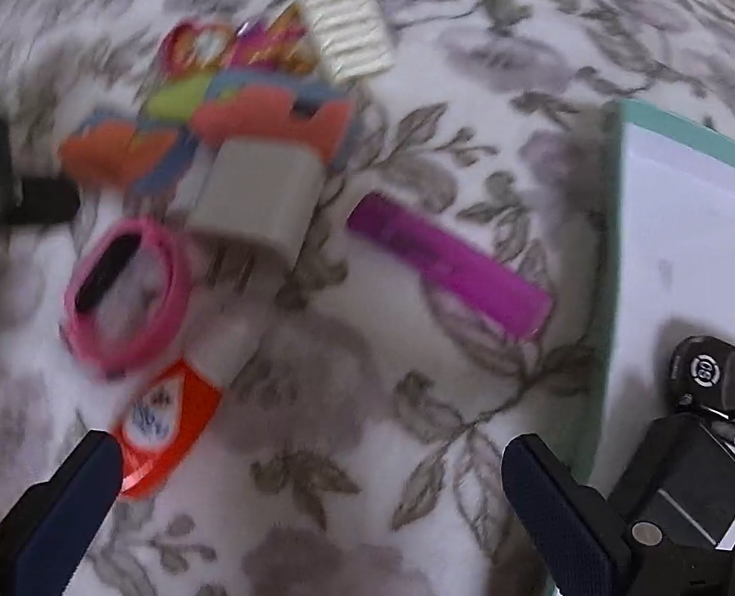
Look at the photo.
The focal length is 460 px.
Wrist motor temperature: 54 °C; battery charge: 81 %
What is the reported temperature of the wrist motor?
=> 54 °C
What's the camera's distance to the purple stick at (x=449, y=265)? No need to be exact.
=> about 162 mm
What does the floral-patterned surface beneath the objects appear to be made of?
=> Fabric
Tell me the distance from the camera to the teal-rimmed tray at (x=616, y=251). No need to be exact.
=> about 138 mm
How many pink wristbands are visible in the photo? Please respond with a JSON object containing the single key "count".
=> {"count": 1}
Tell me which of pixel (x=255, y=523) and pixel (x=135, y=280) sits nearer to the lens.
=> pixel (x=255, y=523)
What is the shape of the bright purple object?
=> Long and narrow, like a stick
